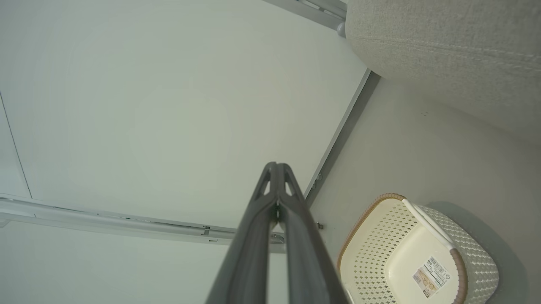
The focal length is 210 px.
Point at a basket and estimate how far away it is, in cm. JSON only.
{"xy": [368, 219], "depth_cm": 48.2}
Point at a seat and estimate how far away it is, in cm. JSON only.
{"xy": [443, 51], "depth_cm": 20.0}
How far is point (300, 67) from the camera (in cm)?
68.7
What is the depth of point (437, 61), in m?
0.22
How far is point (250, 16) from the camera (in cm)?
60.6
